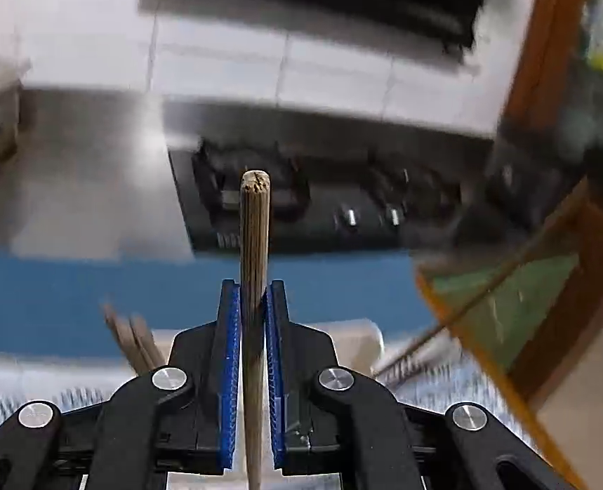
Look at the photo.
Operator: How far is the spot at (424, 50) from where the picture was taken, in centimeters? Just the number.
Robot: 113.0
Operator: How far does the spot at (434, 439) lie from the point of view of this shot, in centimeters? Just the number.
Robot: 7.6
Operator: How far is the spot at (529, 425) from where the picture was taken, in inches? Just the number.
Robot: 18.8
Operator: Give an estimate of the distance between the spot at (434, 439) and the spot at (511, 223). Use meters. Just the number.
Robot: 1.150
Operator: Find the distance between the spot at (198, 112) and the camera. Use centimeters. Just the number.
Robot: 98.4
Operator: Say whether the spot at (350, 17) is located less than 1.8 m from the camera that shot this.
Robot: yes
